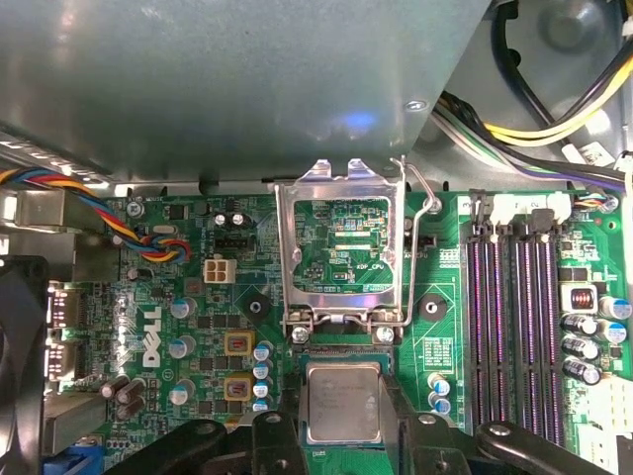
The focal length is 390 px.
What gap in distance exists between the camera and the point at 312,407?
158 mm

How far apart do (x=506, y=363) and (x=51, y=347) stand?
193 millimetres

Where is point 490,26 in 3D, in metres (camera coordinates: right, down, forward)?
(0.083, -0.104, 0.184)

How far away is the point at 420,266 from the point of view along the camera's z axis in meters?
0.168

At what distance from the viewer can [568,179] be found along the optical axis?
0.525ft

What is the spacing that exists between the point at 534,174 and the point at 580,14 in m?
0.090

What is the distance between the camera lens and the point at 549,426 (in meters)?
0.154

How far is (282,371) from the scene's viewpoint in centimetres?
16.8

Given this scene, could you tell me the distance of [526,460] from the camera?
0.305 feet

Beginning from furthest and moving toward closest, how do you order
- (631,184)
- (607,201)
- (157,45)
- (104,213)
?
(607,201), (631,184), (104,213), (157,45)

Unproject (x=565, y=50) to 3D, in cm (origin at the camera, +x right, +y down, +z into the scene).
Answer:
(11.8, -9.1, 18.2)

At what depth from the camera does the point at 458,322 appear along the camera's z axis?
165mm

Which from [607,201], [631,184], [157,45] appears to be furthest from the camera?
[607,201]

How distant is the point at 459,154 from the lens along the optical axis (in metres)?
0.180

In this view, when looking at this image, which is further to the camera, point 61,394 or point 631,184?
point 61,394

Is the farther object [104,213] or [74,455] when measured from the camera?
[74,455]

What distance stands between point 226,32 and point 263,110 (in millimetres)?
35

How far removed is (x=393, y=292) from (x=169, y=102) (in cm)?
10.9

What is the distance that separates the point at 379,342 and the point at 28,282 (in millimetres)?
127

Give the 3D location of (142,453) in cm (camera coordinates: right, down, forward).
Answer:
(-4.0, 4.9, 9.1)

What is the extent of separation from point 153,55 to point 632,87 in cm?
20.1

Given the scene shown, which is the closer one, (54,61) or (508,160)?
(54,61)

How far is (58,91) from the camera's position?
96 millimetres
